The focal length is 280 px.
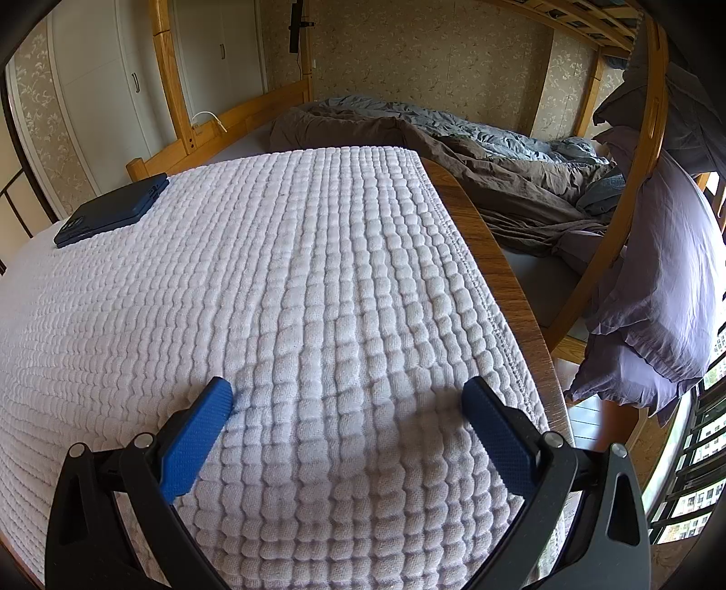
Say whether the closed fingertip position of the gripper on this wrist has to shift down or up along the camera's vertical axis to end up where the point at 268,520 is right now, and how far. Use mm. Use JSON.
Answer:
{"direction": "down", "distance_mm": 40}

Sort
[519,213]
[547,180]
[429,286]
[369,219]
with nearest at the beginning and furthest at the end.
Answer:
[429,286]
[369,219]
[519,213]
[547,180]

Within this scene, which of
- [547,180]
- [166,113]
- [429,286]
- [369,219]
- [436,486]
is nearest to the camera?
[436,486]

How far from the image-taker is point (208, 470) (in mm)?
85

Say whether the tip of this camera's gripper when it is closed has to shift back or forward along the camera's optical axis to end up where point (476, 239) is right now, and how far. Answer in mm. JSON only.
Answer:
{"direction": "forward", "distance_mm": 31}

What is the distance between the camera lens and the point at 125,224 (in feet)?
0.591

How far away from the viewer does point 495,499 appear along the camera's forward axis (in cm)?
7.7

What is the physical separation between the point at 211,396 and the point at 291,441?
3.4 cm

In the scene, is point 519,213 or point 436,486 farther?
point 519,213

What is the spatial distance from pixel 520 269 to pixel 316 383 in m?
0.831

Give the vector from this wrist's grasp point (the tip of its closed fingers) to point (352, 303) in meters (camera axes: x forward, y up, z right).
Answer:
(0.002, 0.038, 0.000)

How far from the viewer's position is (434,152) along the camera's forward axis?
0.798m

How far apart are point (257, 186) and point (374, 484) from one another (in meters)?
0.206

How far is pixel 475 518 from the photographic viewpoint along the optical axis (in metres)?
0.074

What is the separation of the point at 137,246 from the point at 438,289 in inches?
8.21

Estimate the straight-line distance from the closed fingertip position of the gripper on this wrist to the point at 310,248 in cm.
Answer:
7.6

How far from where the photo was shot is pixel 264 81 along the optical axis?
1669 mm

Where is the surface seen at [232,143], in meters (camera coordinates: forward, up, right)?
(1.185, 0.855, -0.611)

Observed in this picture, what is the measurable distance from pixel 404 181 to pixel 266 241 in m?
0.113

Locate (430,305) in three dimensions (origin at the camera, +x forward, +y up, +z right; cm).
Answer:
(13.0, 0.1, 3.9)

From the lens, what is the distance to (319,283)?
0.455 feet

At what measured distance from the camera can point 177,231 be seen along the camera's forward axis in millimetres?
167

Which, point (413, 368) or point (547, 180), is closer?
point (413, 368)

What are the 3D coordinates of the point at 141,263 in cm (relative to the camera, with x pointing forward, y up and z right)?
(15.1, 3.0, -14.2)

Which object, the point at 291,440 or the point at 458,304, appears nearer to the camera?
the point at 291,440

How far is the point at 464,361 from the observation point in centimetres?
11.3

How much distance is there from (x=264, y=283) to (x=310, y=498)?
0.336 ft
